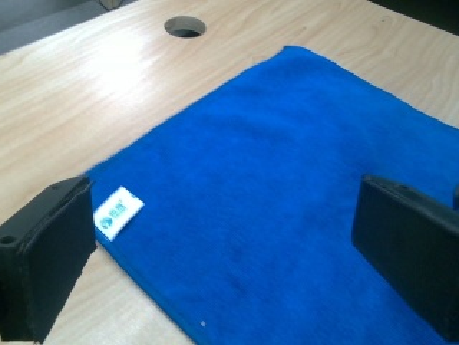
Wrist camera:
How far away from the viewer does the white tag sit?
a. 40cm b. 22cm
b
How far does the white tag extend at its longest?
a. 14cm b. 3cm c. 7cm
b
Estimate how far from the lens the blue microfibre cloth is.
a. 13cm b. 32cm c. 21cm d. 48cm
c
